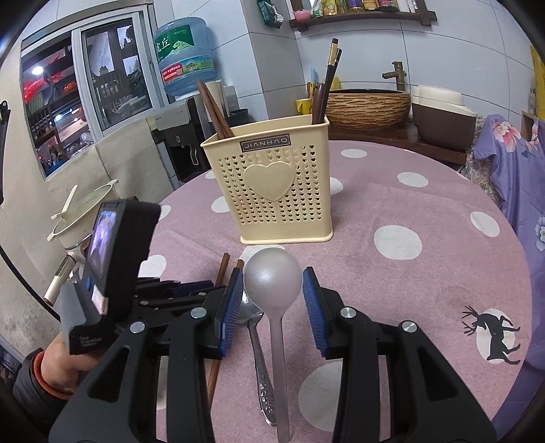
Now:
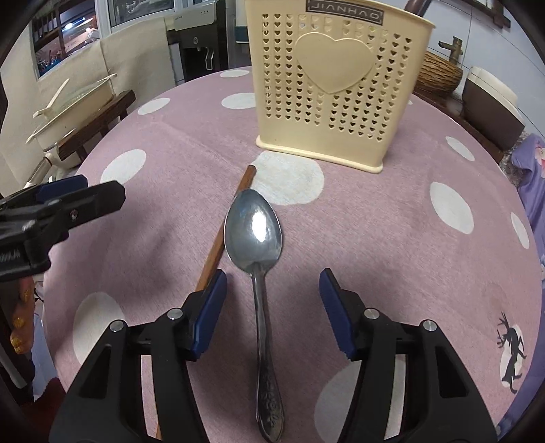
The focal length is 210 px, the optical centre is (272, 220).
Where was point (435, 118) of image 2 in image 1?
[389, 158]
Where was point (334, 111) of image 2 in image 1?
[282, 211]
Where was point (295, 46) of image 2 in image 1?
[243, 177]
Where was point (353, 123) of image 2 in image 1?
[297, 214]
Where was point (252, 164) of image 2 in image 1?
[240, 258]
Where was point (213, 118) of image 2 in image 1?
[208, 223]
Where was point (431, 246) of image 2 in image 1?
[374, 281]
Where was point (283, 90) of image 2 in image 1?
[246, 205]
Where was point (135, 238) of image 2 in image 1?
hidden
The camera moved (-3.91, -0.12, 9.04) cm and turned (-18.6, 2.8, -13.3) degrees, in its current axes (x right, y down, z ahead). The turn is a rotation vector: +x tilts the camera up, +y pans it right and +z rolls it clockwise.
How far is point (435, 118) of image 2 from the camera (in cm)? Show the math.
Match in image 1: (389, 158)
Lens distortion: too large to triangulate
Depth by eye ≈ 30.5 cm
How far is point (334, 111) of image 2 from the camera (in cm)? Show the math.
Match in image 1: (282, 211)
Lens distortion: too large to triangulate
Depth by eye ≈ 15.3 cm
